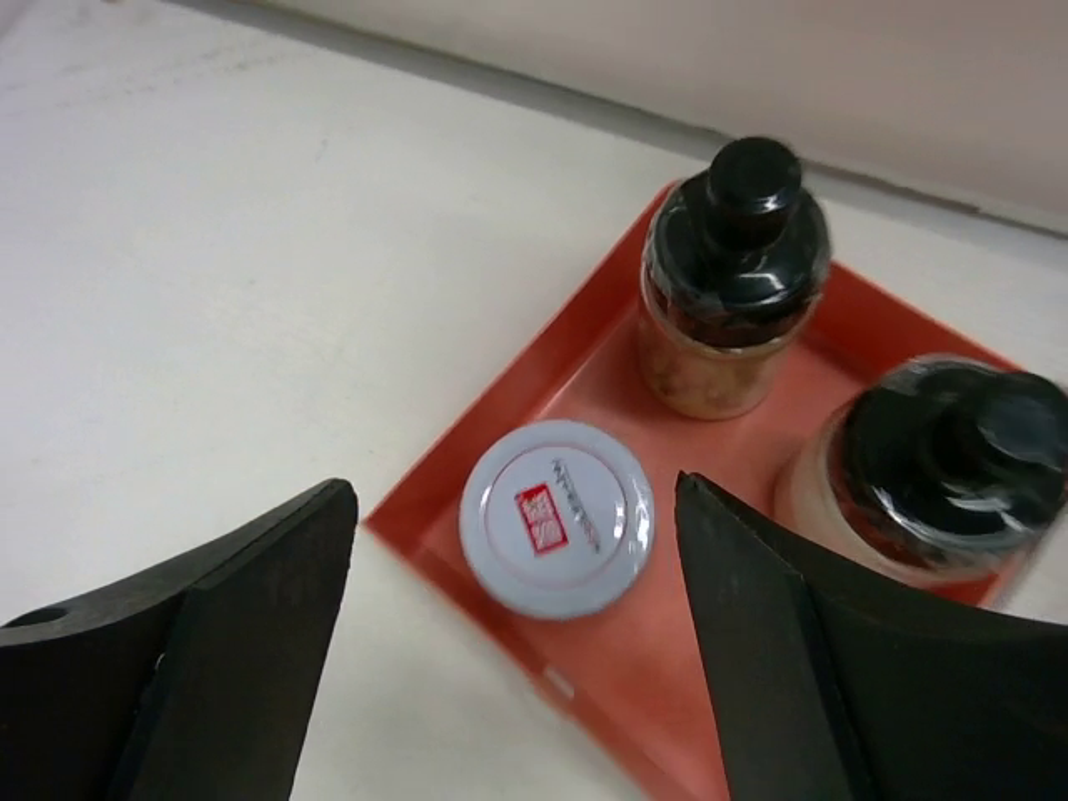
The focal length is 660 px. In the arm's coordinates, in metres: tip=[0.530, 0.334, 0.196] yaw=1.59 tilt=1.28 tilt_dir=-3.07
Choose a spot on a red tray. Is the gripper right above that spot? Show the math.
Red tray: pixel (621, 668)
Spot straight below the gripper: (549, 540)
Error right in the picture: about 0.015 m
Error up in the picture: about -0.035 m
Picture right, in the arm's axes = (cos(yaw), sin(yaw)) = (cos(1.59), sin(1.59)) = (-0.019, 1.000)
Picture up, in the arm's axes = (-sin(yaw), cos(yaw)) = (-1.000, -0.019)
Move = error right * picture right + error up * picture up = 0.015 * (-0.019, 1.000) + (-0.035) * (-1.000, -0.019) = (0.035, 0.016) m
New position = tip + move = (0.530, 0.334) + (0.035, 0.016) = (0.565, 0.350) m
Distance to move = sqrt(0.035^2 + 0.016^2) = 0.038 m
Lined up (within 0.02 m)? 0.038 >= 0.02, so no
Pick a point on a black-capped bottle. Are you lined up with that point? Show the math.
Black-capped bottle: pixel (736, 259)
Spot straight below the gripper: (549, 540)
Error right in the picture: about 0.061 m
Error up in the picture: about 0.076 m
Picture right, in the arm's axes = (cos(yaw), sin(yaw)) = (cos(1.59), sin(1.59)) = (-0.019, 1.000)
Picture up, in the arm's axes = (-sin(yaw), cos(yaw)) = (-1.000, -0.019)
Move = error right * picture right + error up * picture up = 0.061 * (-0.019, 1.000) + 0.076 * (-1.000, -0.019) = (-0.077, 0.060) m
New position = tip + move = (0.530, 0.334) + (-0.077, 0.060) = (0.453, 0.394) m
Distance to move = sqrt((-0.077)^2 + 0.060^2) = 0.098 m
Lined up (within 0.02 m)? 0.098 >= 0.02, so no
